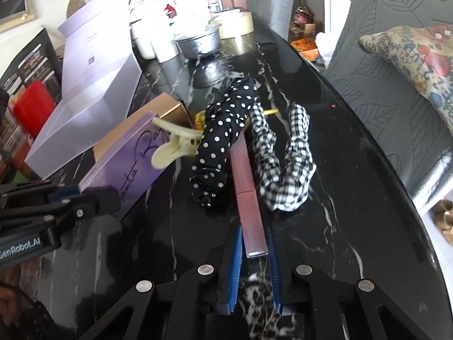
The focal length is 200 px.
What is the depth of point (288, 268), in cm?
8.1
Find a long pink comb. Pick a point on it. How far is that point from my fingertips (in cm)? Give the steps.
Where the fingertips would meet: at (256, 232), depth ≈ 12.9 cm
Long pink comb: at (256, 247), depth ≈ 11.7 cm
Ahead = object depth − fingertip depth = 11.7 − 12.9 = -1.2 cm
Right of the fingertips ≈ 0.0 cm
Down from the fingertips ≈ 0.6 cm
Distance = √(ahead² + right² + down²) = √((-1.2)² + 0.0² + 0.6²) = 1.3 cm
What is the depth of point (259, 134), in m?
0.148
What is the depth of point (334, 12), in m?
1.303
